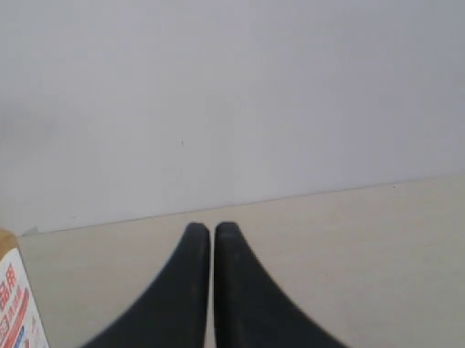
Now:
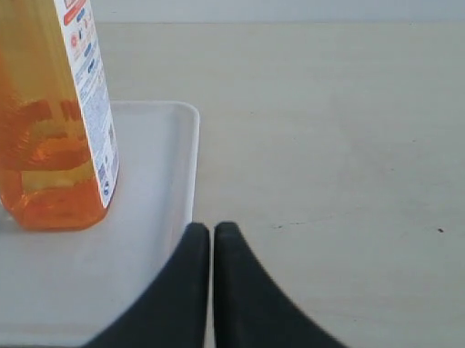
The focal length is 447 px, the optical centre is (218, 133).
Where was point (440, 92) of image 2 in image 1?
[460, 278]
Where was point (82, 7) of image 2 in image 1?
[20, 327]
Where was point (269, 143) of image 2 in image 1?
out of view
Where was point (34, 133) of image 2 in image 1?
out of view
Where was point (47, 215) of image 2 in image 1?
out of view
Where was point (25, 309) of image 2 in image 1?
out of view
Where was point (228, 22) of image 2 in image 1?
[202, 209]
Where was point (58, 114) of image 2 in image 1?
out of view
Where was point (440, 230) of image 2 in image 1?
out of view
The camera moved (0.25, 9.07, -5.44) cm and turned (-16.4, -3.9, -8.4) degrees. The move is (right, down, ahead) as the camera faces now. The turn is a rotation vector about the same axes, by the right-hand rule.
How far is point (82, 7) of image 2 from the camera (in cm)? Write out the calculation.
In image 1: (20, 327)
Lens distortion: small
With the camera's turn undone = (20, 327) rotated by (16.4, 3.9, 8.4) degrees = (53, 160)
Parallax in y = 160 - 7 = 153 px
Pixels from centre = 160 - 133 = 27 px
Depth = (focal length * move down - pixels from centre * move ahead) / parallax = (447 * 9.07 - 27 * (-5.44)) / 153 = (4054.29 - (-146.88)) / 153 = 4201.17 / 153 = 27.5 cm
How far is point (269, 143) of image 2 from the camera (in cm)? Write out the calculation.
In image 1: out of view, so can't triangulate
Depth: about 41.8 cm
